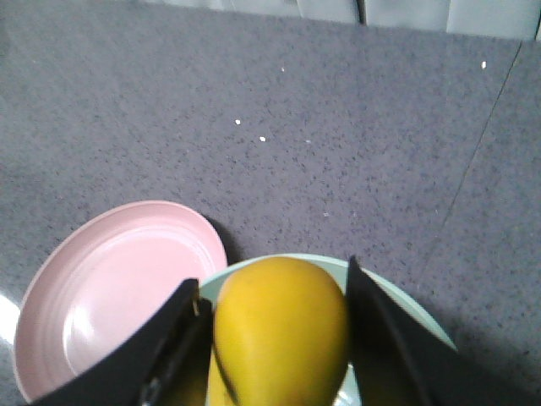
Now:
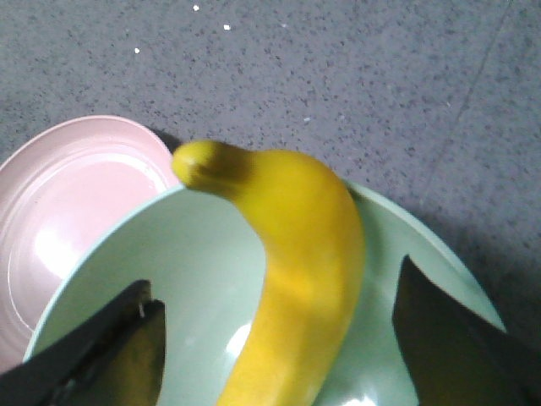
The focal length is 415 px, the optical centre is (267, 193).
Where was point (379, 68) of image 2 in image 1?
[382, 179]
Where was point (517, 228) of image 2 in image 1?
[492, 311]
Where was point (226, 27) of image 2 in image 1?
[261, 138]
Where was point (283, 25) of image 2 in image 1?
[307, 141]
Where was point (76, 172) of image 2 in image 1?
[131, 246]
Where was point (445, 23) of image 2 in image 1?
[432, 150]
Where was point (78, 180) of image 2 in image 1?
[132, 252]
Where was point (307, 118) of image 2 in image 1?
[326, 214]
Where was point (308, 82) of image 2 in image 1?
[327, 186]
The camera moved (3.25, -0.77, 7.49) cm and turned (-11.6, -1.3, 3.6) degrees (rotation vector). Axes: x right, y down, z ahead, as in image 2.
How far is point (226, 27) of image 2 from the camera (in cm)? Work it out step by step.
Same point in image 1: (261, 138)
Lens distortion: small
With the camera's turn undone = (261, 138) rotated by (11.6, 1.3, -3.6) degrees = (264, 49)
Shift in x = 264 − 226 = 38 px
Pixels from centre = 264 − 267 = -3 px
Depth = (focal length × move right − pixels from centre × move ahead) ÷ shift = (415 × 3.25 − (-3) × 7.49) ÷ 38 = (1348.75 − (-22.47)) ÷ 38 = 1371.22 ÷ 38 = 36.1 cm
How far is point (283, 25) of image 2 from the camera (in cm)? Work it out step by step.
Same point in image 1: (307, 141)
Lens distortion: small
With the camera's turn undone = (307, 141) rotated by (11.6, 1.3, -3.6) degrees = (312, 49)
Shift in x = 312 − 283 = 29 px
Pixels from centre = 312 − 267 = 45 px
Depth = (focal length × move right − pixels from centre × move ahead) ÷ shift = (415 × 3.25 − 45 × 7.49) ÷ 29 = (1348.75 − 337.05) ÷ 29 = 1011.7 ÷ 29 = 34.9 cm
